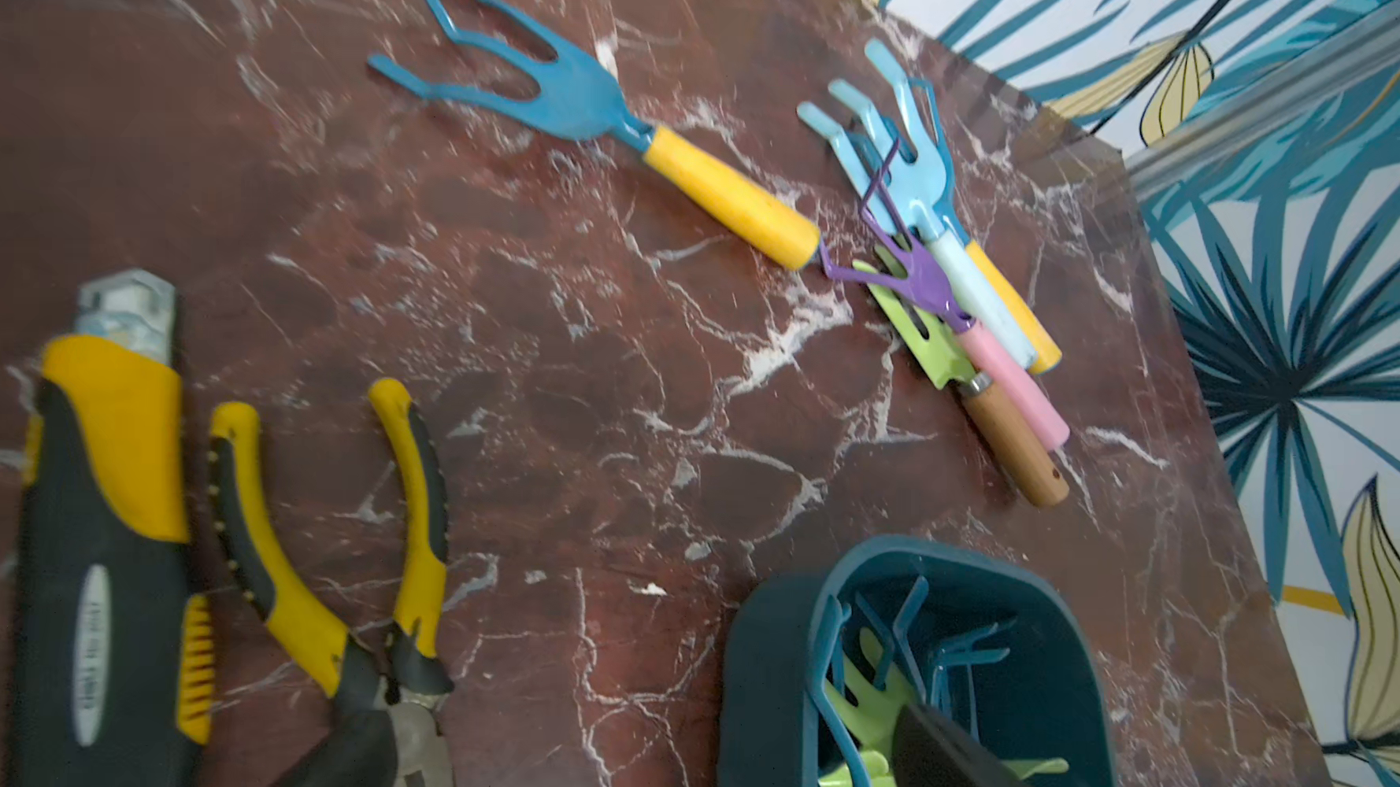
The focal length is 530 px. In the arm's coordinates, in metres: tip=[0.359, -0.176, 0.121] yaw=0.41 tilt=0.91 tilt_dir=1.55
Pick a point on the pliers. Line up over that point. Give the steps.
Pliers: at (316, 637)
Spot straight below the gripper: (500, 682)
Gap right in the picture ≈ -0.057 m
Gap up in the picture ≈ 0.014 m
Picture right, in the arm's axes = (cos(yaw), sin(yaw)) = (cos(0.41), sin(0.41)) = (0.917, 0.399)
Picture up, in the arm's axes = (-sin(yaw), cos(yaw)) = (-0.399, 0.917)
Move = gap right × picture right + gap up × picture up = -0.057 × (0.917, 0.399) + 0.014 × (-0.399, 0.917) = (-0.058, -0.010) m
Target = tip + move = (0.359, -0.176) + (-0.058, -0.010) = (0.301, -0.186) m
Length of the move = √((-0.058)² + (-0.010)²) = 0.059 m
Lined up already (within 0.02 m)? 0.059 ≥ 0.02, so no
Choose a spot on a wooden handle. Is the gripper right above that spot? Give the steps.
Wooden handle: at (1024, 460)
Spot straight below the gripper: (500, 682)
Gap right in the picture ≈ 0.306 m
Gap up in the picture ≈ 0.107 m
Picture right, in the arm's axes = (cos(yaw), sin(yaw)) = (cos(0.41), sin(0.41)) = (0.917, 0.399)
Picture up, in the arm's axes = (-sin(yaw), cos(yaw)) = (-0.399, 0.917)
Move = gap right × picture right + gap up × picture up = 0.306 × (0.917, 0.399) + 0.107 × (-0.399, 0.917) = (0.238, 0.220) m
Target = tip + move = (0.359, -0.176) + (0.238, 0.220) = (0.597, 0.044) m
Length of the move = √(0.238² + 0.220²) = 0.324 m
Lined up (within 0.02 m)? 0.324 ≥ 0.02, so no
